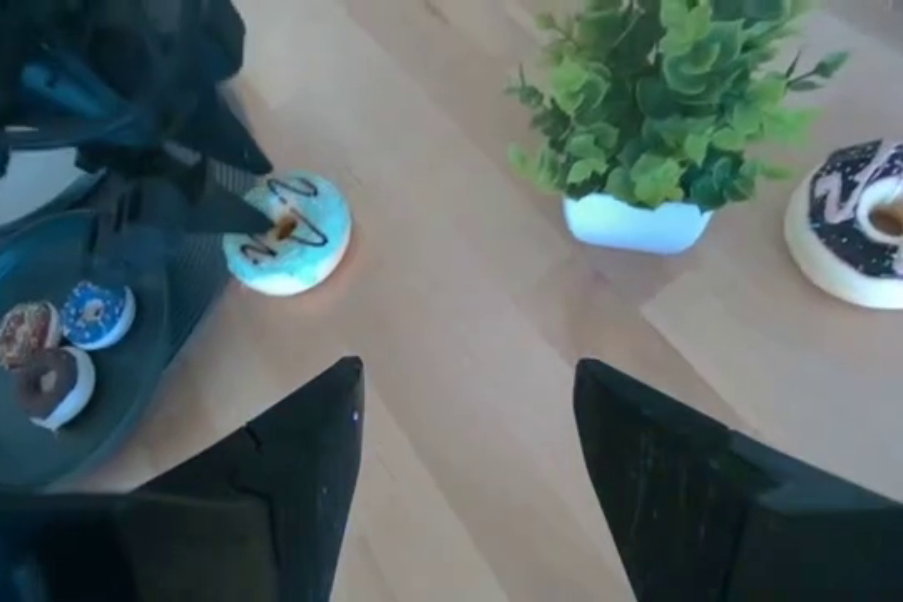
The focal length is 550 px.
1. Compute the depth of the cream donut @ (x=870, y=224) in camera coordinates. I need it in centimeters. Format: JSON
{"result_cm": 24.8}
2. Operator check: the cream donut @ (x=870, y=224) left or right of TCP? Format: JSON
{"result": "right"}
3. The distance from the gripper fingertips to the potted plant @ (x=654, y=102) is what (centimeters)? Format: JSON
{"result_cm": 14.5}
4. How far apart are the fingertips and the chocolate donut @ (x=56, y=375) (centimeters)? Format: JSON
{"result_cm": 32.7}
